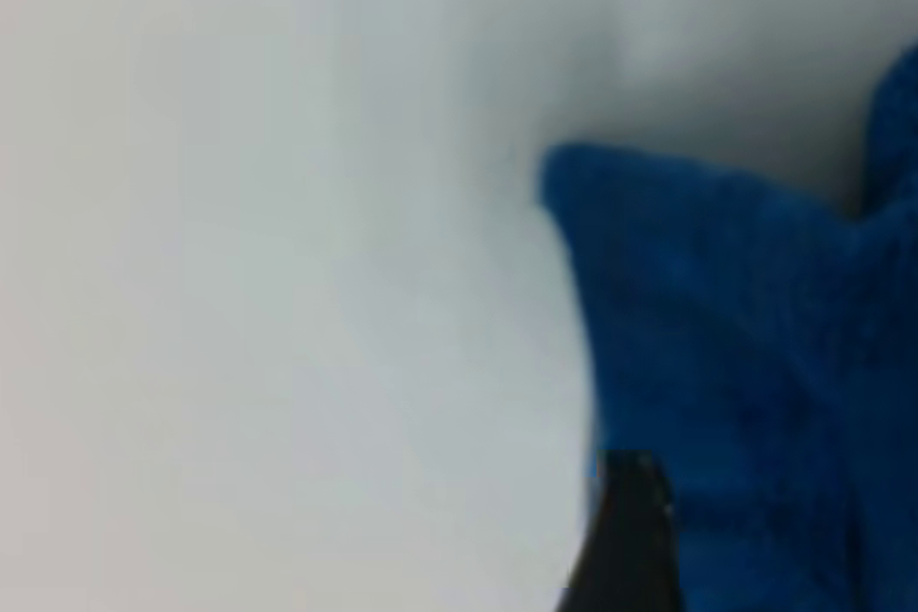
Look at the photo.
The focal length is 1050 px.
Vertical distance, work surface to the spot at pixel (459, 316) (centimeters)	0.0
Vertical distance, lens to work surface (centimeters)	16.9
